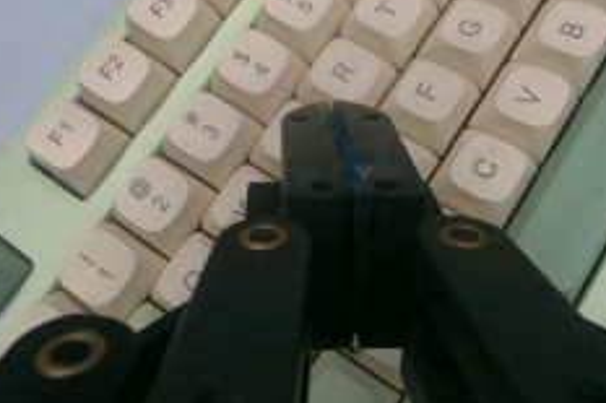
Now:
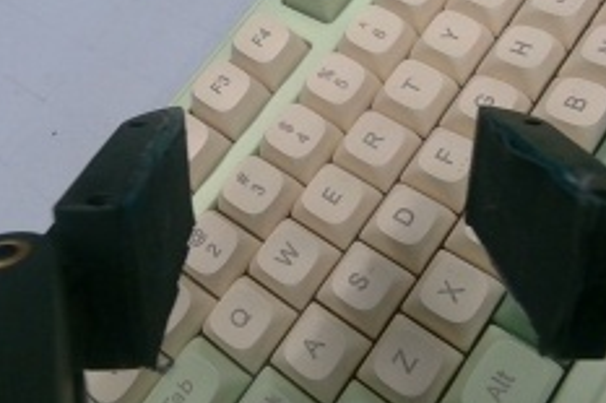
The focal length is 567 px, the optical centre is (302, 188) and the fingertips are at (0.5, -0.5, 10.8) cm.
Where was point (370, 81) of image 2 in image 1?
[338, 4]
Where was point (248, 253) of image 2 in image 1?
[201, 206]
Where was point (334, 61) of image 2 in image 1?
out of view
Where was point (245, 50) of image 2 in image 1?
out of view
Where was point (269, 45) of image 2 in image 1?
out of view
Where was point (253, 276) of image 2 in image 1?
[207, 232]
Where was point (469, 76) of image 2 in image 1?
out of view
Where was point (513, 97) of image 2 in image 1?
[503, 23]
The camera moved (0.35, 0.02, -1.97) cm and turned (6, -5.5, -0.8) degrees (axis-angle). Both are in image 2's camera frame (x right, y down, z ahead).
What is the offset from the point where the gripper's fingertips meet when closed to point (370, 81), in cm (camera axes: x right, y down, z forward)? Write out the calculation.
Match in image 1: (338, 4)
Lens distortion: small
Without the rotation = (338, 4) rotated by (-6, 5.5, 0.8) degrees = (394, 67)
Parallax in x = 394 - 370 = 24 px
Pixels from centre = 394 - 302 = 92 px
Depth = (focal length · move right - pixels from centre · move ahead) / parallax = (567 · 0.35 - 92 · (-1.97)) / 24 = (198.45 - (-181.24)) / 24 = 379.69 / 24 = 15.8 cm
Right of the camera = (x - centre x) · depth / focal length = (370 - 302) · 15.8 / 567 = 1.9 cm
Down from the camera = (y - centre y) · depth / focal length = (81 - 188) · 15.8 / 567 = -3.0 cm
From the fingertips = (right, down, depth) - fingertips = (1.9, -3.0, 15.8) - (0.5, -0.5, 10.8) = (1.4, -2.5, 5.0) cm
Between the fingers? no
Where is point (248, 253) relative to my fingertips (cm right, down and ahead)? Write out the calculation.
Match in image 1: (201, 206)
Lens distortion: small
Without the rotation = (201, 206) rotated by (-6, 5.5, 0.8) degrees = (255, 264)
Parallax in y = 264 - 253 = 11 px
Pixels from centre = 264 - 188 = 76 px
Depth = (focal length · move down - pixels from centre · move ahead) / parallax = (567 · 0.02 - 76 · (-1.97)) / 11 = (11.34 - (-149.72)) / 11 = 161.06 / 11 = 14.6 cm
Right of the camera = (x - centre x) · depth / focal length = (248 - 302) · 14.6 / 567 = -1.4 cm
Down from the camera = (y - centre y) · depth / focal length = (253 - 188) · 14.6 / 567 = 1.7 cm
From the fingertips = (right, down, depth) - fingertips = (-1.4, 1.7, 14.6) - (0.5, -0.5, 10.8) = (-1.9, 2.2, 3.8) cm
Between the fingers? no
